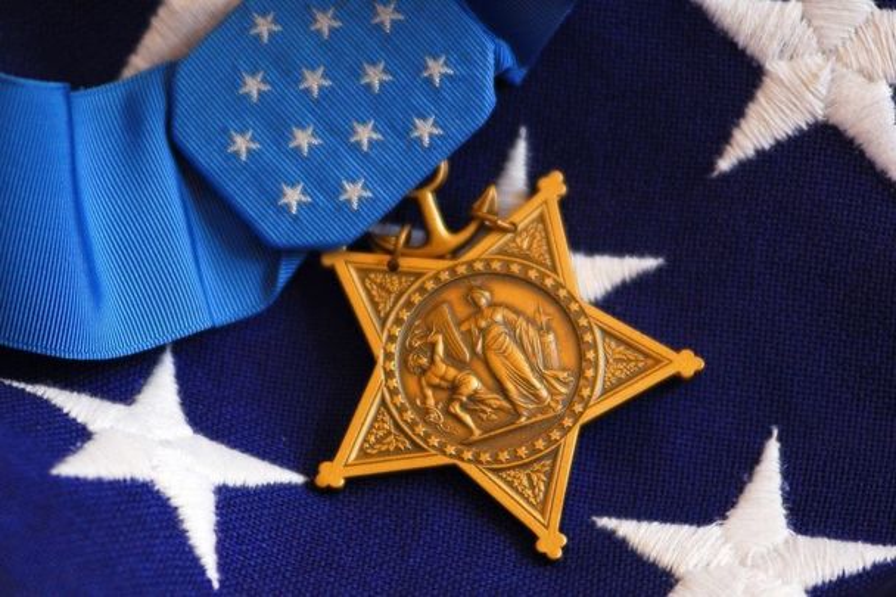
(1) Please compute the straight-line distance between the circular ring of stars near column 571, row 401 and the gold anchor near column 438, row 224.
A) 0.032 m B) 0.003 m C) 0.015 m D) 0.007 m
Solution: A) 0.032 m
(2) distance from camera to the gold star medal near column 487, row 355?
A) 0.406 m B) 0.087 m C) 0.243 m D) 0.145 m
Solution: C) 0.243 m
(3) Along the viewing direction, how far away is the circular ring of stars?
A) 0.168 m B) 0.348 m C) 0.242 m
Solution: C) 0.242 m
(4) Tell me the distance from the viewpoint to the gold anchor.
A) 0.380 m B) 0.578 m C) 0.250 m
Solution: C) 0.250 m
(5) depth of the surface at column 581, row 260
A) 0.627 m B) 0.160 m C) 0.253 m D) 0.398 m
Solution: C) 0.253 m
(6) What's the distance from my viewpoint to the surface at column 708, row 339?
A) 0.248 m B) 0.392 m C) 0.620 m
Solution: A) 0.248 m
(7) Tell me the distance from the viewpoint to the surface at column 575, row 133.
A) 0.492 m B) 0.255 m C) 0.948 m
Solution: B) 0.255 m
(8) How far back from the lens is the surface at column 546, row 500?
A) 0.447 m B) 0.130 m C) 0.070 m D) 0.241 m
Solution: D) 0.241 m
